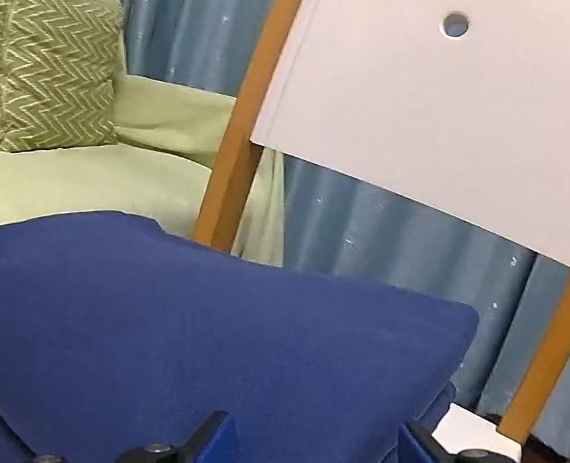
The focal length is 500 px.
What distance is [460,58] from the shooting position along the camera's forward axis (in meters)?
0.413

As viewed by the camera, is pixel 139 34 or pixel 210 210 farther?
pixel 139 34

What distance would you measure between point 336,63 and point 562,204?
0.782 ft

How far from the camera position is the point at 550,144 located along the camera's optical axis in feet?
1.268

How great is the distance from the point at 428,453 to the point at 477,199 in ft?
1.134

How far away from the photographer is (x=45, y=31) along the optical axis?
0.694m

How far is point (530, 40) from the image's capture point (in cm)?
38.7

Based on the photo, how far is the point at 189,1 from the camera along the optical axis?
1.130 m

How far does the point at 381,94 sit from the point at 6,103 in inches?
23.07

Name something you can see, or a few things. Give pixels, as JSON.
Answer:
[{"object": "sofa", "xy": [61, 165]}, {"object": "garment", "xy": [197, 361]}]

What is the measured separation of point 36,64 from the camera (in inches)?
27.48

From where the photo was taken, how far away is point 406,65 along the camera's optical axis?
432mm

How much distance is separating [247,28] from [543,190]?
2.876ft

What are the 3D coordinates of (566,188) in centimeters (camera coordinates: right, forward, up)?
(23.5, 38.3, 4.5)

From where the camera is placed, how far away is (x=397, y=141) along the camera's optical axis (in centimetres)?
43.8

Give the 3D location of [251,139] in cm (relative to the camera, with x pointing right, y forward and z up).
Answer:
(-3.4, 49.3, 9.1)

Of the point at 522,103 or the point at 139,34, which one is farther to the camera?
the point at 139,34

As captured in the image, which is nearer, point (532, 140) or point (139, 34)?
point (532, 140)
